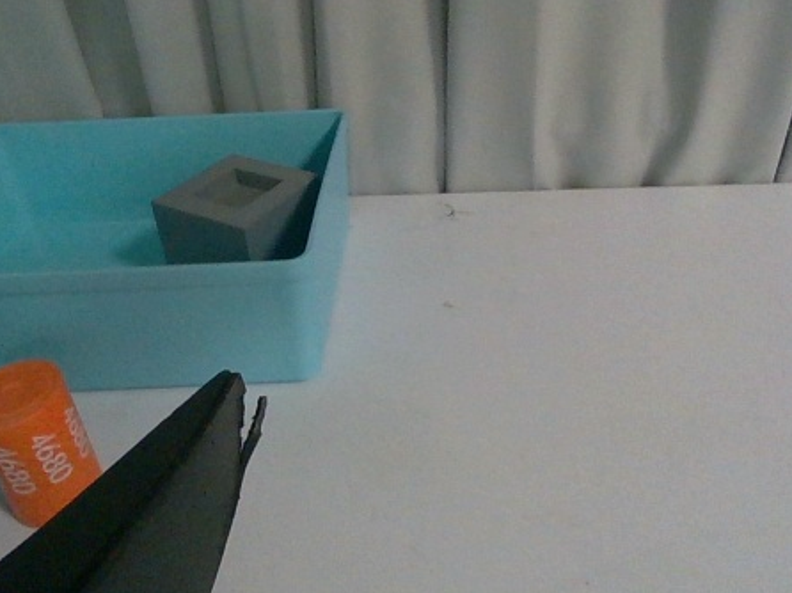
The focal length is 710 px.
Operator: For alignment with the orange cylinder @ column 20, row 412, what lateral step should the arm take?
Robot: Measured sideways from the fingers, the position of the orange cylinder @ column 20, row 412 is 219 mm to the left.
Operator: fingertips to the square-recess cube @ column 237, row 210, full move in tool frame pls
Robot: The hand-frame displacement from the fingertips to the square-recess cube @ column 237, row 210 is 158 mm to the left, 177 mm down and 361 mm forward.
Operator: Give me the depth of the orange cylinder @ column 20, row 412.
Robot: The range from the camera to the orange cylinder @ column 20, row 412 is 347 mm.
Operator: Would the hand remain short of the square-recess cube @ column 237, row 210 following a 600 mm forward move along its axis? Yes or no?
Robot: no
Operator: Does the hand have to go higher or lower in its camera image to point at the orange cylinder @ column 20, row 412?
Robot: To face the orange cylinder @ column 20, row 412 head-on, the arm should shift in its camera frame down.
